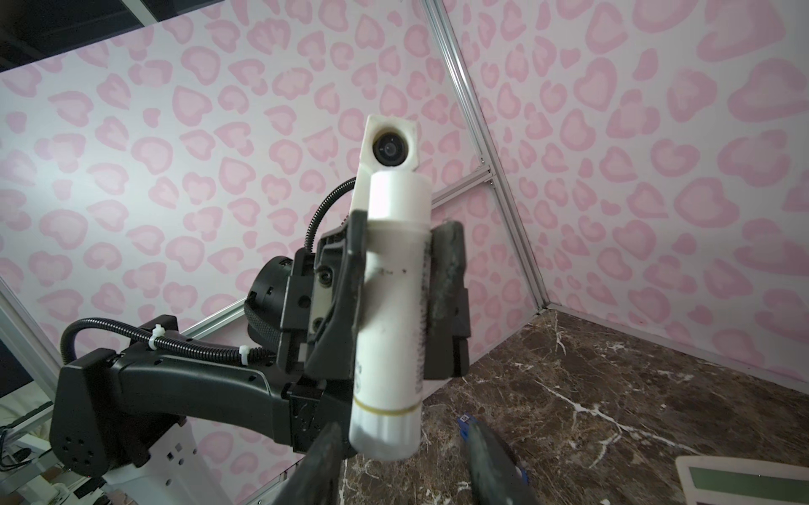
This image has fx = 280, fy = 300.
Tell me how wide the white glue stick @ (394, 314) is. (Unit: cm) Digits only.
2.2
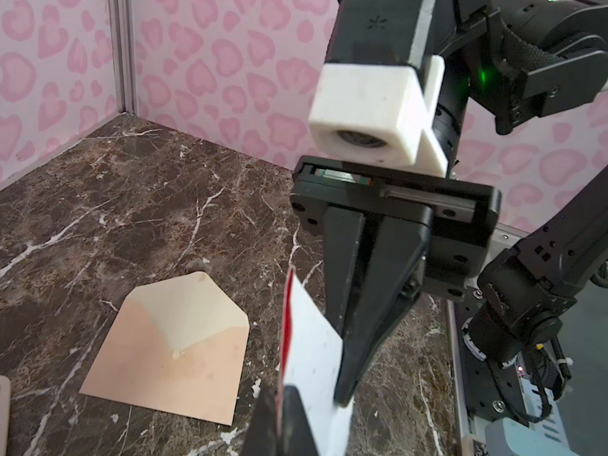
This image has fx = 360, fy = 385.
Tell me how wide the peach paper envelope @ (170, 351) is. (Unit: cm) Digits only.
16.0
